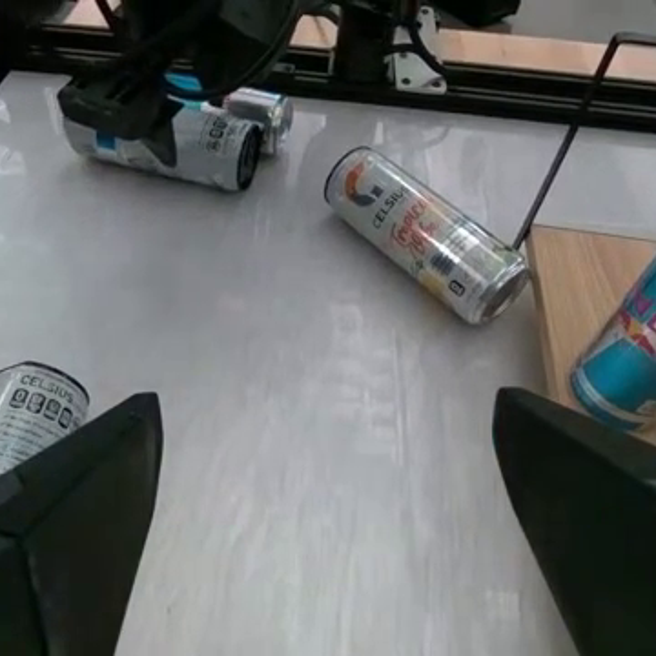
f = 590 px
Quick one: fingertip distance to the canned beverage at 469,270 in cm? Round it. Answer in a sentence.
The canned beverage at 469,270 lies roughly 31 cm from the fingertips.
L/R offset to the can at 37,401 from the tips in cm? Round it. Answer in a sentence.
Lining my fingers up with the can at 37,401 takes a sideways move of 13 cm left.
How far must the jaws travel forward to reach the level of the can at 37,401 in cm? Round it. Answer in a sentence.
In the pointing direction, the distance still to close between the jaws and the can at 37,401 is 17 cm.
